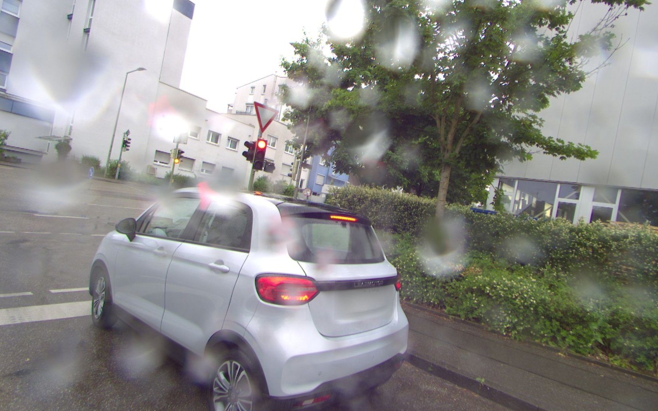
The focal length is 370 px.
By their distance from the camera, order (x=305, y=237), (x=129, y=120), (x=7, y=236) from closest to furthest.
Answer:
(x=305, y=237)
(x=7, y=236)
(x=129, y=120)

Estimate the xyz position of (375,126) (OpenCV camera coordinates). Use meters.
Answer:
(1.16, -1.89, 9.28)

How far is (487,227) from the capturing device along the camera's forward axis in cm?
776

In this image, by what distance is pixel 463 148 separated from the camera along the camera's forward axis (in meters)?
8.13

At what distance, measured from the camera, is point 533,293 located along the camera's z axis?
527 cm

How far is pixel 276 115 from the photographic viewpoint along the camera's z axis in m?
10.4

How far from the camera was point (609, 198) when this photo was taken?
16491 mm

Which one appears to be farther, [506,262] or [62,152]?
[62,152]

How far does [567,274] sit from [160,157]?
3636cm

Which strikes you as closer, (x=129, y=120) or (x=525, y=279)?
(x=525, y=279)

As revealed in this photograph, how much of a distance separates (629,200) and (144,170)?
116 feet

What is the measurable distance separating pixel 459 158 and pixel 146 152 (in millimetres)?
33060

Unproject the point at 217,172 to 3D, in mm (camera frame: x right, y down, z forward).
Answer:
(-12252, -3490, 41437)

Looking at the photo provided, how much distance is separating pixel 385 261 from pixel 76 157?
111ft

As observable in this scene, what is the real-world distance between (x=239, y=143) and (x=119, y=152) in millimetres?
13641

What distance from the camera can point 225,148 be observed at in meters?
41.8

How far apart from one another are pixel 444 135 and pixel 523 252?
2.77 meters

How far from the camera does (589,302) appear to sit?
509 cm

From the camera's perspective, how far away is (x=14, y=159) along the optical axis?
90.6 ft

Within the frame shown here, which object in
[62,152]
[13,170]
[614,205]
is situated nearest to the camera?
[614,205]

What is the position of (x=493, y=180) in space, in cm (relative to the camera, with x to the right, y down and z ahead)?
(420, -60, 939)

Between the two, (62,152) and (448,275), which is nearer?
(448,275)

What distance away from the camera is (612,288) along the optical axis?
18.6 ft
